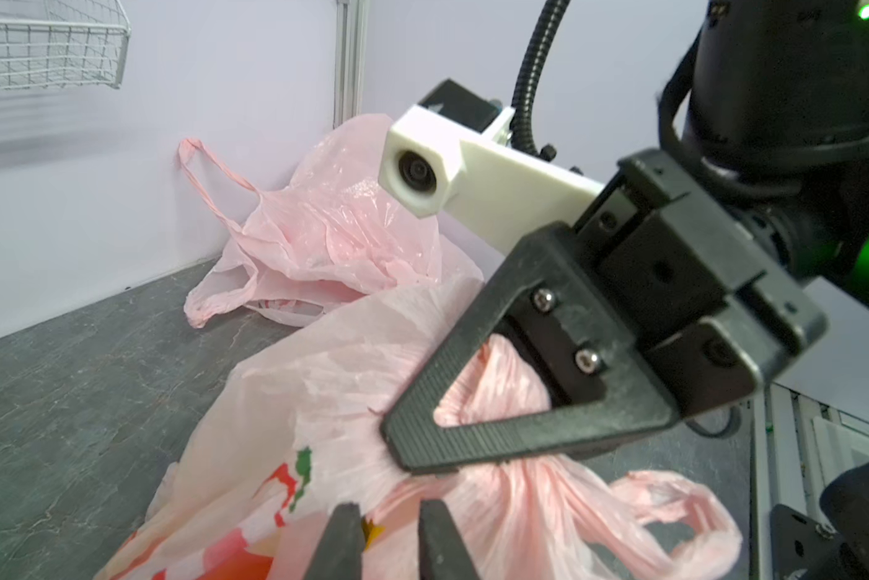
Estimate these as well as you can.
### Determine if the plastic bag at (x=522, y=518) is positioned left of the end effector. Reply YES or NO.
NO

